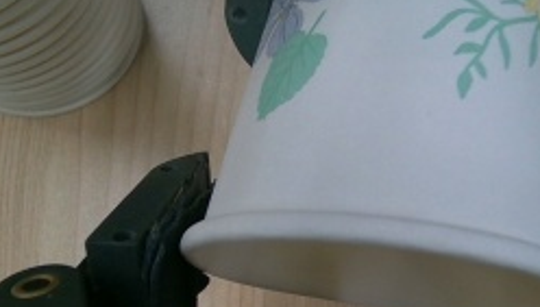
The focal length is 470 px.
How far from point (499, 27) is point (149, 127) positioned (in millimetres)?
141

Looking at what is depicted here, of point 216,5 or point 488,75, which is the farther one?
point 216,5

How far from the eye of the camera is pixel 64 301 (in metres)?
0.067

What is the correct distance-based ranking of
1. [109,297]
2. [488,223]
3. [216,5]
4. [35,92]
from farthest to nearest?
[216,5]
[35,92]
[109,297]
[488,223]

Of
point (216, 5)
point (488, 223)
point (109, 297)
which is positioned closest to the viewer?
point (488, 223)

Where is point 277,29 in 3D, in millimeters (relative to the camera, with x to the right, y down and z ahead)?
(1, -18, 71)

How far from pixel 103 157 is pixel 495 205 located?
0.151 metres

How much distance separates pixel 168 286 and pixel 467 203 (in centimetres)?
5.0

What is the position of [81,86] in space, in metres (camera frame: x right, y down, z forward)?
(-0.063, -0.023, 0.169)

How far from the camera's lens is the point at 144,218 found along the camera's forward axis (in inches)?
3.01

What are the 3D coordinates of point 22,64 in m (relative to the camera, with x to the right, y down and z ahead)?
(-0.069, -0.025, 0.142)

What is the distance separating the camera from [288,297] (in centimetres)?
16.6

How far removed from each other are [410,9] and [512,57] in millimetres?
14

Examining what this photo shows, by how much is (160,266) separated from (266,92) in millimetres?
32

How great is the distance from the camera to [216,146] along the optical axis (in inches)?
7.00

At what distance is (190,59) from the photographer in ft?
0.605

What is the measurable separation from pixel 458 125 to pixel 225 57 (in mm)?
141

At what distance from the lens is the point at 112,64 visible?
17.3 centimetres

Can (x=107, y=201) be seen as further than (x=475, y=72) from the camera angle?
Yes

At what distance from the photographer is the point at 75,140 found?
178 millimetres

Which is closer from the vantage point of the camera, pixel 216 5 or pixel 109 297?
pixel 109 297

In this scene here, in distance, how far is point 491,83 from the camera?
55mm

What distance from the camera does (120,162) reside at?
176mm
